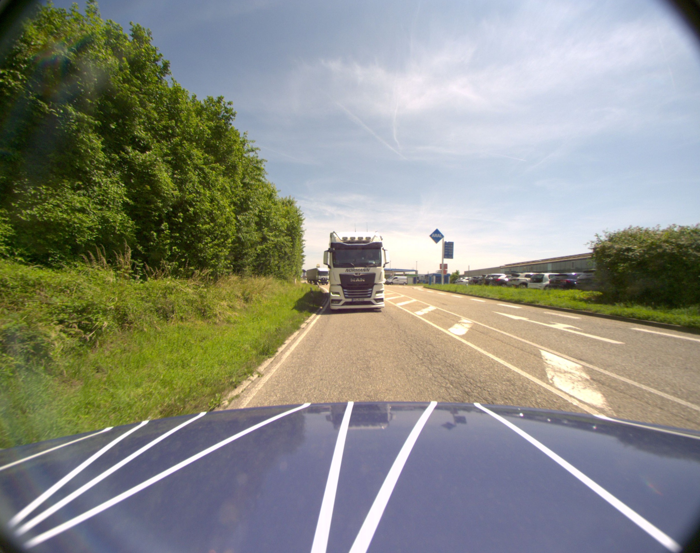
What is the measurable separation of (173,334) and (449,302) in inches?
573

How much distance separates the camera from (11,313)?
3.79 metres

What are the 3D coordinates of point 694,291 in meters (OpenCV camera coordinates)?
(10.86, 0.39, 7.78)

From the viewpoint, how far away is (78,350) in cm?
409

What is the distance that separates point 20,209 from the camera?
15.6 feet

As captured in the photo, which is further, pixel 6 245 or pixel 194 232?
pixel 194 232

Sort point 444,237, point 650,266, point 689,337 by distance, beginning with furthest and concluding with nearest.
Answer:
point 444,237 > point 650,266 > point 689,337

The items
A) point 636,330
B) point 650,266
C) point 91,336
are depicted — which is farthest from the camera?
point 650,266

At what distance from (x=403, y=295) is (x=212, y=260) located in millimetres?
16230

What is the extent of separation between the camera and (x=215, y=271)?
9774mm

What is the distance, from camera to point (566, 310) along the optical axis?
32.6 ft

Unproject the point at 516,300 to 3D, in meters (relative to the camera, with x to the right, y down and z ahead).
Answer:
(9.74, 1.23, 14.50)

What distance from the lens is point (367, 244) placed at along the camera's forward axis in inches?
478

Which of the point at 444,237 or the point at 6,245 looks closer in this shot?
the point at 6,245

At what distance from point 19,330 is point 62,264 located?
256 cm

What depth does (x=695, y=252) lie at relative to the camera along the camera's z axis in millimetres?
8097

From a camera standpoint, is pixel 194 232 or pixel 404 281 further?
pixel 404 281

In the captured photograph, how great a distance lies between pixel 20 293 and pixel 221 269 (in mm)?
6460

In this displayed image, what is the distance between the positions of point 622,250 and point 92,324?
16770 mm

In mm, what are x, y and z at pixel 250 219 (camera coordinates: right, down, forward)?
(-4745, -2789, 11530)

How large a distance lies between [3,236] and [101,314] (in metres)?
2.39

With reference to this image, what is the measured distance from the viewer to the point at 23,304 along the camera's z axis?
13.3ft

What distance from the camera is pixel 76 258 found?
573cm
